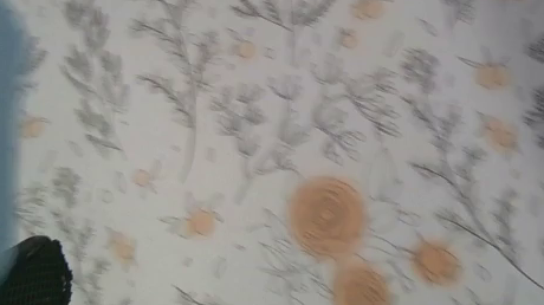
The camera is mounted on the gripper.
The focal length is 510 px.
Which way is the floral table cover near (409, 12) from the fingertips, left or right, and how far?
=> 4.7 cm to the right
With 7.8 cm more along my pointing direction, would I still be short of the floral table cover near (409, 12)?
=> yes
